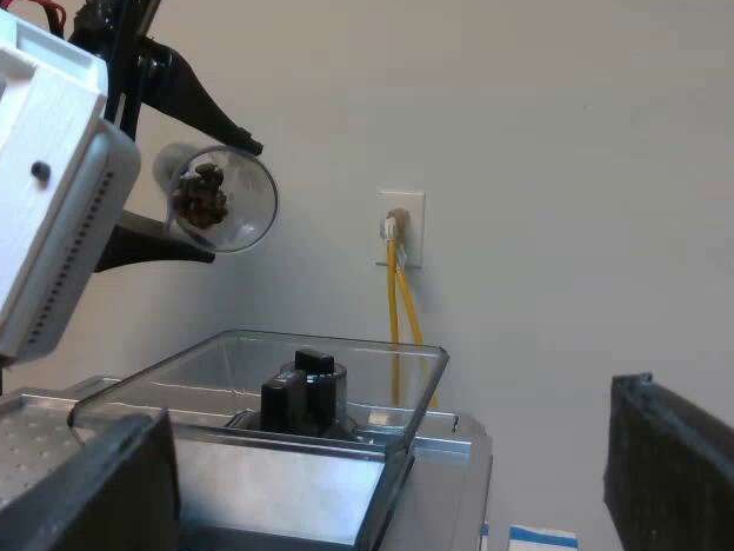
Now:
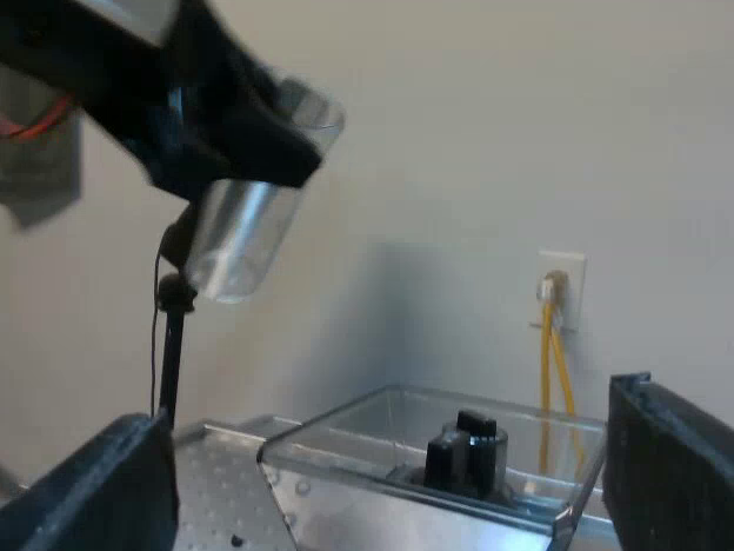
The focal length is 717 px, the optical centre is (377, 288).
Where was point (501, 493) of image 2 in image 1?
[343, 427]
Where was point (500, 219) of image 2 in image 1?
[340, 159]
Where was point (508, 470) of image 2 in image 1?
[349, 404]
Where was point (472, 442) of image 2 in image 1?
[309, 380]
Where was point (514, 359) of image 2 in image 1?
[363, 299]
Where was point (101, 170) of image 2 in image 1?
out of view
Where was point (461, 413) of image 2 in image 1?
[298, 353]
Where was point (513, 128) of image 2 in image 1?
[346, 65]
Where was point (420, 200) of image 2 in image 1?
hidden
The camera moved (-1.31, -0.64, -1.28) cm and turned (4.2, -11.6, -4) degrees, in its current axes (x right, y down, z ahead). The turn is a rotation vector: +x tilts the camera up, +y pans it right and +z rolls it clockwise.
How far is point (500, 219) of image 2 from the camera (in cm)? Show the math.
In image 1: (340, 159)
Lens distortion: small
Without the rotation = (340, 159) rotated by (-4.2, 11.6, 4) degrees = (493, 214)
Parallax in x = 493 - 500 = -7 px, too small to triangulate
Depth ≈ 117.3 cm
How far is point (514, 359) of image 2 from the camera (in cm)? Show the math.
In image 1: (363, 299)
Lens distortion: small
Without the rotation = (363, 299) rotated by (-4.2, 11.6, 4) degrees = (507, 357)
Parallax in x = 507 - 514 = -7 px, too small to triangulate
Depth ≈ 117.7 cm
